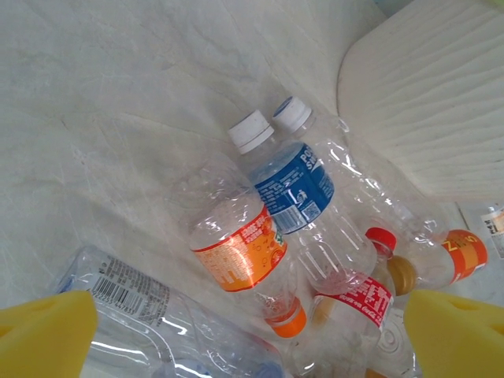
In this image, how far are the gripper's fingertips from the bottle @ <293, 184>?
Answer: It measures 13.6 cm.
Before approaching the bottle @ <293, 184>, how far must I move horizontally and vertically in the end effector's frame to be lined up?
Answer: You'd move 3.2 cm to the right and 2.1 cm down.
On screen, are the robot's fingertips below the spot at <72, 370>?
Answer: No.
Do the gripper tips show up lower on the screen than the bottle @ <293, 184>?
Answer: Yes.
